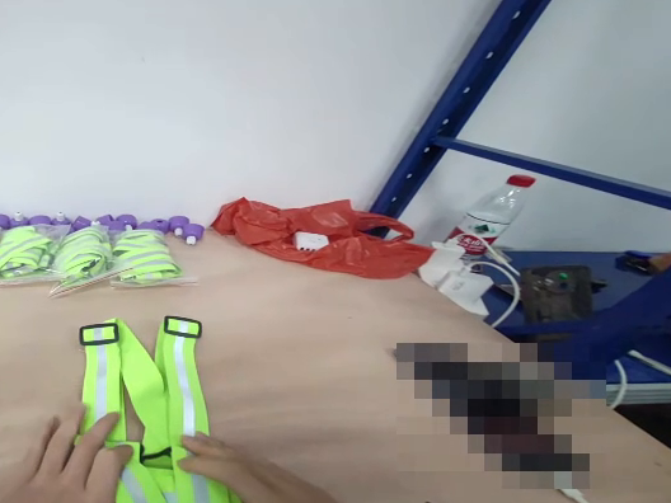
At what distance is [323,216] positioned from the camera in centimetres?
84.9

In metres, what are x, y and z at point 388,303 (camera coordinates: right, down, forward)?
(0.064, 0.099, 0.700)

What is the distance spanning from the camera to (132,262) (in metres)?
0.523

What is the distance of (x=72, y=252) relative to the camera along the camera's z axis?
0.484 m

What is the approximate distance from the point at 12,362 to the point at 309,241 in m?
0.552

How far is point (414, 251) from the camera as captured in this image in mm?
838

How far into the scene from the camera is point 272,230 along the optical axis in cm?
74.1

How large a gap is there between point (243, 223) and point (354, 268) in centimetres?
19.6

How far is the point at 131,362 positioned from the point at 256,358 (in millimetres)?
145

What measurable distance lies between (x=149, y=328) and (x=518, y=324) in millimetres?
517

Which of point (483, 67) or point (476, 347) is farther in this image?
point (483, 67)

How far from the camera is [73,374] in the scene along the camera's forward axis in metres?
0.342

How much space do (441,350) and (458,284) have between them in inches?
9.58

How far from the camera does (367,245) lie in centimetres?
79.6

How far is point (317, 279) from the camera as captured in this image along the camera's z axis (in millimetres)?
695

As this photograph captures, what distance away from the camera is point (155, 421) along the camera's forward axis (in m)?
0.338

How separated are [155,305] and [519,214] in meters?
0.725

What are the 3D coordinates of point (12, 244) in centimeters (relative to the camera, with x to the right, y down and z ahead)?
(-42.7, -0.9, 45.1)

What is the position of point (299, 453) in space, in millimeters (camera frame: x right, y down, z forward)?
(-29, 237, 397)
